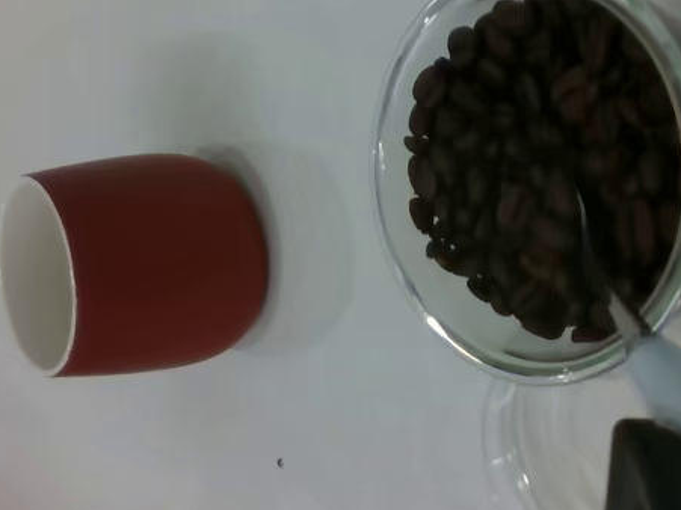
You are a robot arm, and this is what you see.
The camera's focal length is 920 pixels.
Question: distance camera the surface at (47, 414)
Measure in millimeters.
Answer: 614

Question: What's the 3D distance the surface at (47, 414) to the surface at (271, 320) (millimeters)?
Answer: 276

Question: Camera distance of the surface at (289, 474) (millimeters)?
Answer: 406

Question: Does the surface at (271, 320) or the surface at (403, 142) sit farther from the camera?
Answer: surface at (271, 320)

Question: How far do you reckon the surface at (345, 248) is from the surface at (289, 474) (millimeters)?
Answer: 112

